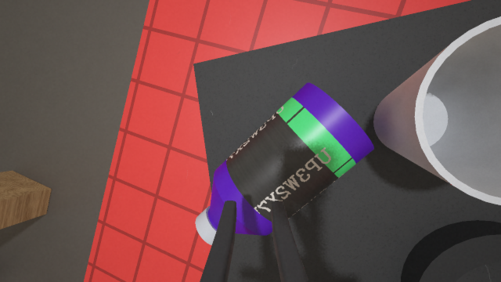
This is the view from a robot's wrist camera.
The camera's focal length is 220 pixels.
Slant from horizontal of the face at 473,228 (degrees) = 90
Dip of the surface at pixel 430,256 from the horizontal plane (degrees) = 89
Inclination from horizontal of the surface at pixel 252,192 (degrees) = 2
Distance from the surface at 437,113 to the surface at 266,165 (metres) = 0.144
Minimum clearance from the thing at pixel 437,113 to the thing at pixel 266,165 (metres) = 0.012
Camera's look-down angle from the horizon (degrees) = 77
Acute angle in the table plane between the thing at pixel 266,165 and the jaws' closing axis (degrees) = 43
